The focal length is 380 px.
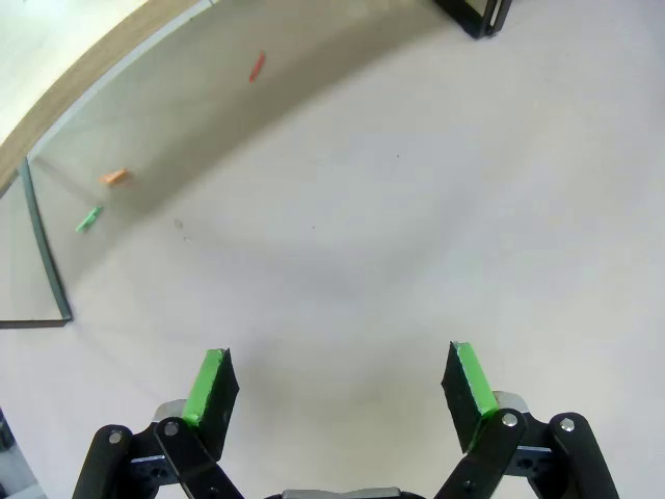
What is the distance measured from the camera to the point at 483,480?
0.228ft

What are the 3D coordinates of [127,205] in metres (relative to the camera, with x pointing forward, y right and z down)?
(0.260, -0.160, -0.039)

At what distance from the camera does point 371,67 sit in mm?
245

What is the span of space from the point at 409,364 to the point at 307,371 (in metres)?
0.065

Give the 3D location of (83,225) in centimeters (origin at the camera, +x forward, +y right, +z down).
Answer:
(26.5, -20.8, -2.5)

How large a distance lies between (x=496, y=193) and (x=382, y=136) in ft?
0.274

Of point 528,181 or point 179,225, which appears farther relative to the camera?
point 179,225

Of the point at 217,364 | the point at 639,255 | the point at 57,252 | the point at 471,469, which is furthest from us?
the point at 57,252

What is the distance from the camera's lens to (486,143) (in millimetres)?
231

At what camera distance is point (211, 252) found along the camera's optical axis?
247 millimetres

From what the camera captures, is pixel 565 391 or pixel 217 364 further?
pixel 565 391

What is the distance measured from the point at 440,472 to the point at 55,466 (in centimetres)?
35.0

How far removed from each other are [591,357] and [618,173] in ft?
0.442

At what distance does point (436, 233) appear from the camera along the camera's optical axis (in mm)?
230

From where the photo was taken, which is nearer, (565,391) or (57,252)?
(565,391)

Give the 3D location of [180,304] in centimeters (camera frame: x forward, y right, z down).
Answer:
(24.7, -10.7, 3.4)

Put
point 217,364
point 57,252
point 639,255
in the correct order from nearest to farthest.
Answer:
1. point 217,364
2. point 639,255
3. point 57,252

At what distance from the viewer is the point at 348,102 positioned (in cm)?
24.5

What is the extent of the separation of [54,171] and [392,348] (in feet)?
1.085

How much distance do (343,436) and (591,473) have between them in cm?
18.4

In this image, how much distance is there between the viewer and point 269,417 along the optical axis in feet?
0.763

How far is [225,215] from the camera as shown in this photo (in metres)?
0.248

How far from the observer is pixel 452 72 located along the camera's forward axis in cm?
23.8
